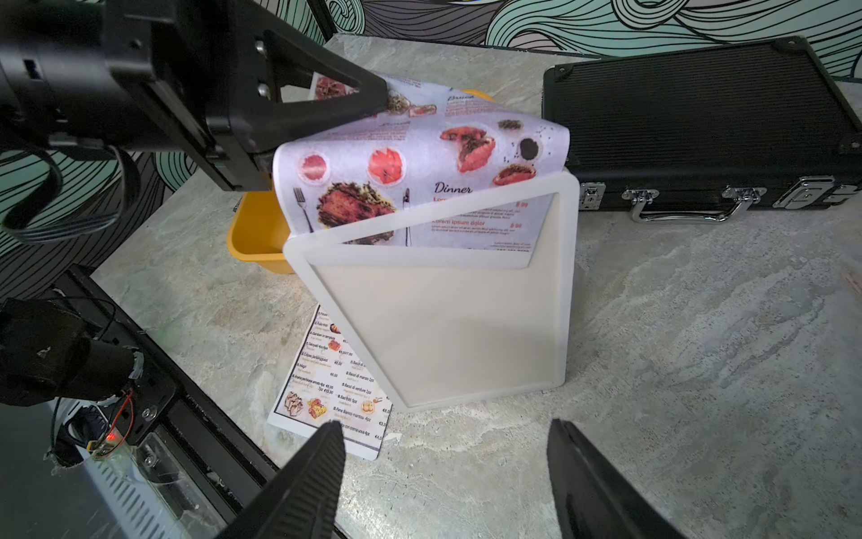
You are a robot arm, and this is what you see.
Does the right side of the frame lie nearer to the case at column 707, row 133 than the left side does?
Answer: Yes
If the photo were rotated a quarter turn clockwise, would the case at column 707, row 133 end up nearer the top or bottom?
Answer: Bottom
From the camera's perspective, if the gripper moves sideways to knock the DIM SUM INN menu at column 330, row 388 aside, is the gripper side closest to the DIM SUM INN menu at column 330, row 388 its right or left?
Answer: Left
